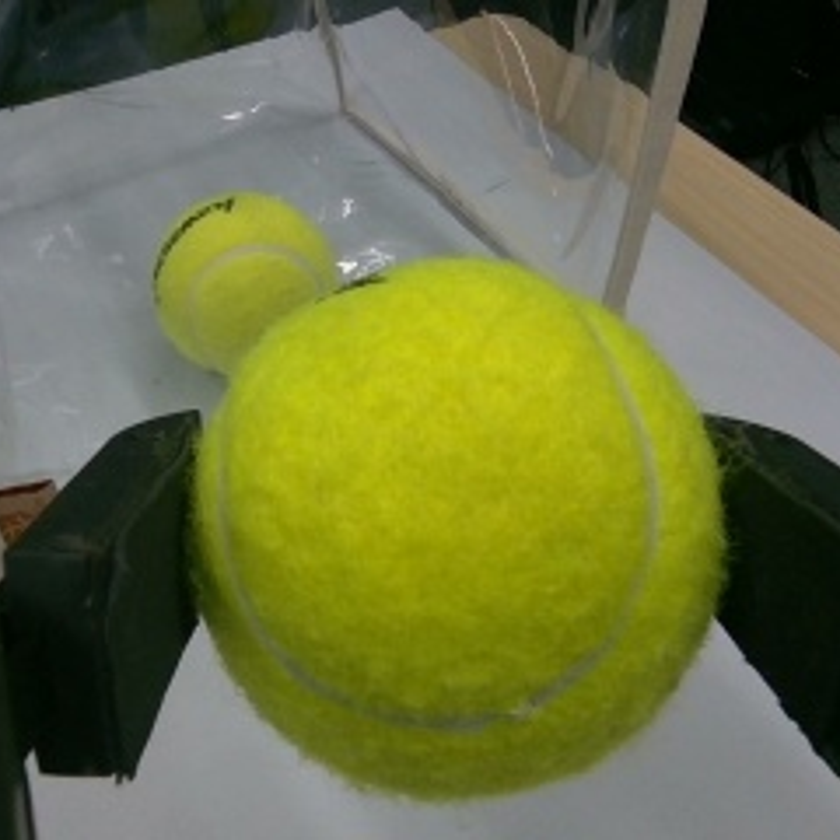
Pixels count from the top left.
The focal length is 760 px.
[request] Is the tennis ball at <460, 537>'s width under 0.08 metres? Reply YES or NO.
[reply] YES
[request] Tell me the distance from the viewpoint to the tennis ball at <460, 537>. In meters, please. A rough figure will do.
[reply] 0.06 metres
